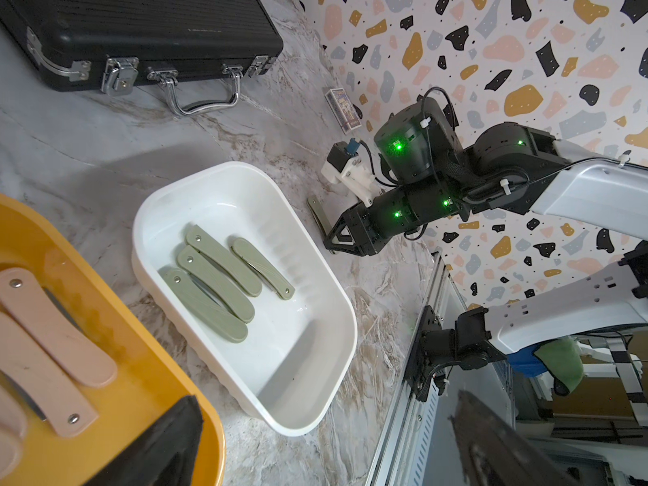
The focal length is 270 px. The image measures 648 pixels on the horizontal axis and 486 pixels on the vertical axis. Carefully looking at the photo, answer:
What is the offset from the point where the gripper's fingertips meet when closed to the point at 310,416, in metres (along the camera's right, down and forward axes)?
(-0.015, 0.105, 0.168)

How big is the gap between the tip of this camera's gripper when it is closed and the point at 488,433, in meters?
0.049

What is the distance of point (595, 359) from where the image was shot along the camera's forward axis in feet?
3.440

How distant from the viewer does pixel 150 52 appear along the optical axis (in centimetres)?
26.3

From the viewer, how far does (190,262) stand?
0.273 meters

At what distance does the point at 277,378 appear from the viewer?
0.305m

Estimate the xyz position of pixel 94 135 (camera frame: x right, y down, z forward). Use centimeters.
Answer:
(-21.0, -9.2, 25.6)

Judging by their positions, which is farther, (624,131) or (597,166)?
(624,131)

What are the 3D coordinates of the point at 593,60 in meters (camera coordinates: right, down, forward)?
(0.497, -0.315, 0.508)

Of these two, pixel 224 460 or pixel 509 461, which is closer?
pixel 509 461

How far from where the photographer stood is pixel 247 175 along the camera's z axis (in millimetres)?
295

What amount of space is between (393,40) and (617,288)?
0.601 meters

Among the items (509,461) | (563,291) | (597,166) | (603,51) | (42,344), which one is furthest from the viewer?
(603,51)

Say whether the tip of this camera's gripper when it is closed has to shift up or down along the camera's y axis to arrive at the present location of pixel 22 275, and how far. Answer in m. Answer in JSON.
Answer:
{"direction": "up", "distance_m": 0.033}

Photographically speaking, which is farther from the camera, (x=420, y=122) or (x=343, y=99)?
(x=343, y=99)

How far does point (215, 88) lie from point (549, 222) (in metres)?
0.749

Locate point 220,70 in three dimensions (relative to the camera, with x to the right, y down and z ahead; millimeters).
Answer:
(-131, -205, 356)

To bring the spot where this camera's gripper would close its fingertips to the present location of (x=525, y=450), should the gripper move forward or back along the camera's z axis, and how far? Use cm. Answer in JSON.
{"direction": "back", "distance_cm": 2.9}

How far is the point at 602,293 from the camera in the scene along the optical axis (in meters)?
0.355

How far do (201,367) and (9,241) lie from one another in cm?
16.4

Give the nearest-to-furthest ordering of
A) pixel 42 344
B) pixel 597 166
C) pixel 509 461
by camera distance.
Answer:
pixel 509 461 → pixel 42 344 → pixel 597 166

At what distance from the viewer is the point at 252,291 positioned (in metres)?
0.308

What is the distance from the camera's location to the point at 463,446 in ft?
0.274

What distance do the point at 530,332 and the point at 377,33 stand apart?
2.130 ft

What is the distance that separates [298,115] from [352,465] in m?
0.515

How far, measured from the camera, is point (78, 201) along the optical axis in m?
0.233

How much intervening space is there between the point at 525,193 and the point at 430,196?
91 millimetres
